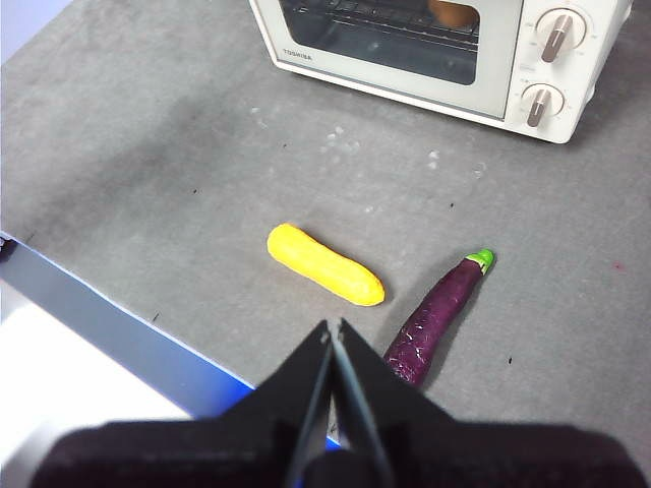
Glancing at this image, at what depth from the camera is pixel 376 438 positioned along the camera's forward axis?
74mm

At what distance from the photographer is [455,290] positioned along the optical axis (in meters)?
0.398

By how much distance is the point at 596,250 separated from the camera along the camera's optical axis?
16.60 inches

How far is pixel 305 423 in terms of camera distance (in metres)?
0.082

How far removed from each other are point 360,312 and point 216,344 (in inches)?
5.68

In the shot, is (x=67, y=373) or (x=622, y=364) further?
(x=67, y=373)

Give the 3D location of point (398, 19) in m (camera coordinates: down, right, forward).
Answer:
(-0.208, 0.060, 0.429)

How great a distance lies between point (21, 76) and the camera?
71.6 centimetres

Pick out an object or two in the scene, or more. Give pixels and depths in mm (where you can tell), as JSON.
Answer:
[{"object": "potato", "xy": [453, 13]}, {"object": "cream-white oven", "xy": [448, 56], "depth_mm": 435}, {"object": "dark purple eggplant-like vegetable", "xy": [439, 318], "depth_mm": 387}, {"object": "yellow corn cob", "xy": [323, 264], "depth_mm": 429}]

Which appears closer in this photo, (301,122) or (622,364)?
(622,364)

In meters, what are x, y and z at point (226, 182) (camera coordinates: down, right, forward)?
(-0.071, -0.127, 0.541)

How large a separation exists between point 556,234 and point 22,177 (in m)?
0.650

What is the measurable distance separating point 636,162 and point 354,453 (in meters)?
0.492

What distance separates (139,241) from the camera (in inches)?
20.59

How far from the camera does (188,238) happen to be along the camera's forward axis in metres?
0.513

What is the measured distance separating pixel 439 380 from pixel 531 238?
0.163 m

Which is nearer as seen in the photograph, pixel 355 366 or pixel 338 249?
pixel 355 366

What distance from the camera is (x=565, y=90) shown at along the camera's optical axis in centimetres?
39.6
